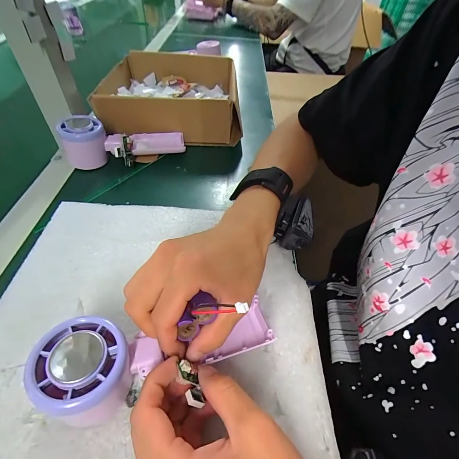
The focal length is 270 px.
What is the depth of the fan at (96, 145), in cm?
38.5
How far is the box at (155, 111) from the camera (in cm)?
48.2
